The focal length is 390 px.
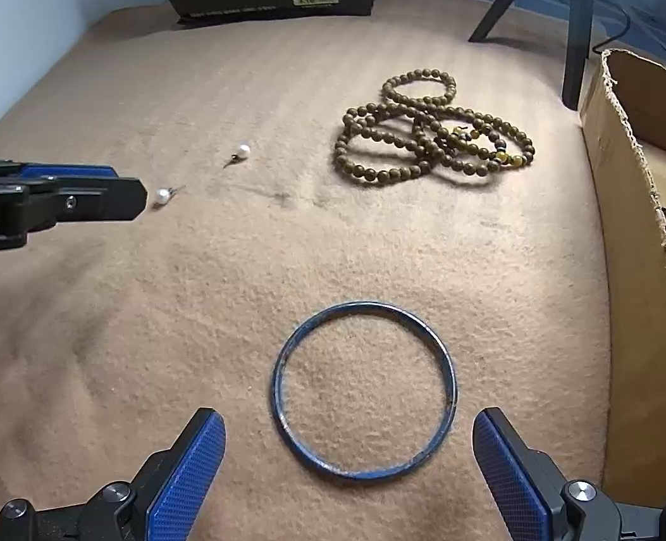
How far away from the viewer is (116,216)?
0.148 meters

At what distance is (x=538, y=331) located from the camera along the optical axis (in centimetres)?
14.4

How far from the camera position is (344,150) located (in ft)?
0.687

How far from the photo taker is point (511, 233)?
0.173m

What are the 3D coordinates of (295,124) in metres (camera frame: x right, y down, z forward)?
(-0.024, -0.093, 0.234)

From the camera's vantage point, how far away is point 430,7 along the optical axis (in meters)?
0.352

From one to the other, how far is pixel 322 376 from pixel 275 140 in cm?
15.0

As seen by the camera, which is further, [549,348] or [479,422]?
[549,348]

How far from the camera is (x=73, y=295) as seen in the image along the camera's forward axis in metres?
0.181

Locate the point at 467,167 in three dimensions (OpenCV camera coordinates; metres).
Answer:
(0.069, -0.054, 0.189)

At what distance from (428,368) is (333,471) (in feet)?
0.174

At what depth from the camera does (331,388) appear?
0.142 m

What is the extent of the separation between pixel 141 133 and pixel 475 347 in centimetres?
26.7

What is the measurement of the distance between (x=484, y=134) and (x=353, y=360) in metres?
0.147

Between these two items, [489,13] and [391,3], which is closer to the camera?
[489,13]

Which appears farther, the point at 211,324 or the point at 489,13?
the point at 489,13

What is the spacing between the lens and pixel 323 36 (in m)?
0.316
